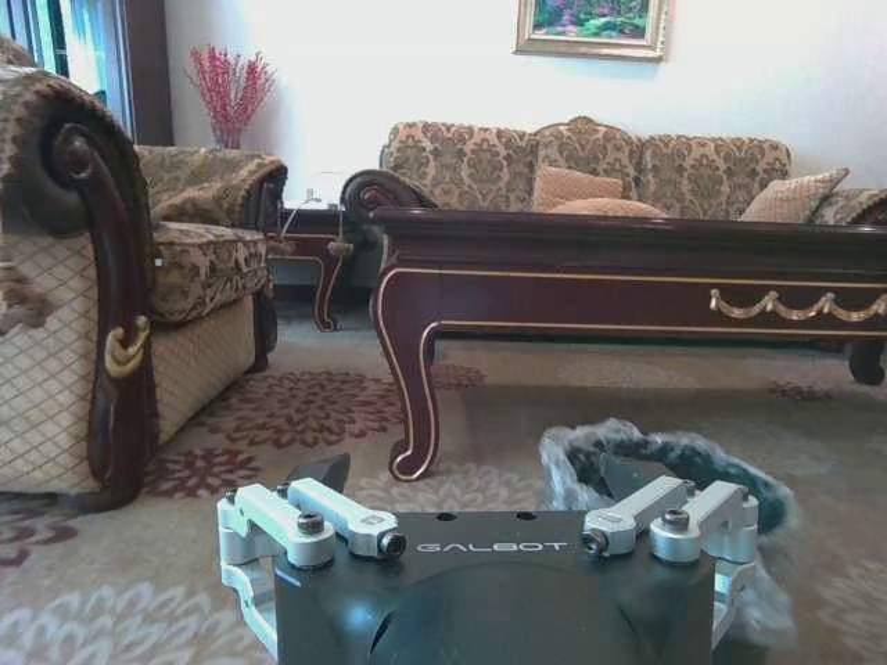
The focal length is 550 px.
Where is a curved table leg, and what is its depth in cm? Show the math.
Position in the image: (405, 322)
Endpoints: (404, 273), (408, 479)
Size in pixels = sqrt((408 - 404)^2 + (479 - 273)^2) = 206 px
Physical size: about 40.1 cm
Depth = focal length * physical size / size in pixels = 550 * 40.1 / 206 = 107.1 cm
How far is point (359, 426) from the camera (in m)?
1.333
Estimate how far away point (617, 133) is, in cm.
279.0
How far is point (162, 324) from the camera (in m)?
1.052
